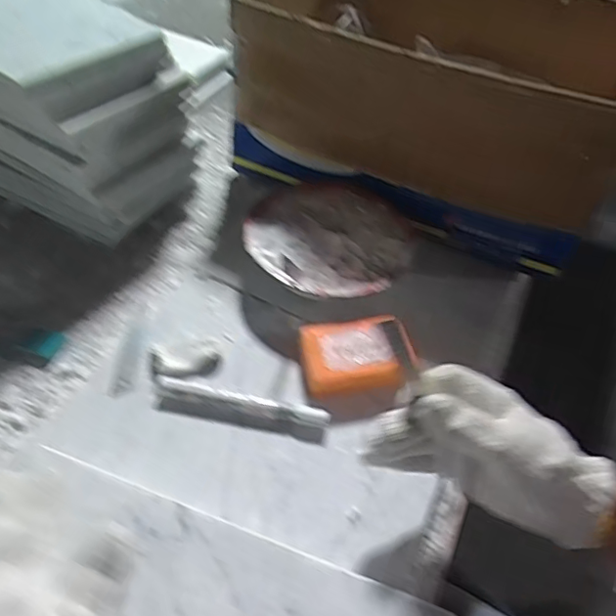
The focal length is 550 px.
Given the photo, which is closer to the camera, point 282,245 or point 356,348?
point 356,348

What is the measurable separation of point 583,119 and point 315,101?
0.263 m

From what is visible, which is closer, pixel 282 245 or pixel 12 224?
pixel 282 245

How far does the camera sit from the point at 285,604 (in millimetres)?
340

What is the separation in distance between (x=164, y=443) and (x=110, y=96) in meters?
0.316

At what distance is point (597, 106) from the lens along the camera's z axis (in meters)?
0.462

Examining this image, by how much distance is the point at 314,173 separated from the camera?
0.643 m

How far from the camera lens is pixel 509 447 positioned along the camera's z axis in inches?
13.07

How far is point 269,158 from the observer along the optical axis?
2.160 ft

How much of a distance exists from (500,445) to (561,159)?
0.293 m

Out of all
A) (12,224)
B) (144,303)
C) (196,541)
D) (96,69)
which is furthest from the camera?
(12,224)

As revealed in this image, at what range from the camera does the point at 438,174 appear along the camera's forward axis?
578 millimetres

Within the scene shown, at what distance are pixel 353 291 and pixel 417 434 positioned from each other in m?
0.183

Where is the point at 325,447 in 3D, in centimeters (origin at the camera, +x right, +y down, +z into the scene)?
(1.4, 11.4, 45.3)

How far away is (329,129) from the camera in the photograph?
1.981 feet

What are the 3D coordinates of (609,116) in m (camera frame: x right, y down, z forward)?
(0.255, -0.162, 0.462)

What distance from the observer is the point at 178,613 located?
0.330m

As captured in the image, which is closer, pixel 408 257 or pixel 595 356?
pixel 408 257

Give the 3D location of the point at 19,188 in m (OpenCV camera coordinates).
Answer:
(-0.327, -0.136, 0.627)

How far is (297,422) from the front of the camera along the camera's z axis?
0.459 m

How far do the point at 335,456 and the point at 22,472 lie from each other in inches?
8.93

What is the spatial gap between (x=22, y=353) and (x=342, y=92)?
0.397 meters

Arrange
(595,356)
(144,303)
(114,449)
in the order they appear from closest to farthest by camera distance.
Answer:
(114,449) → (144,303) → (595,356)
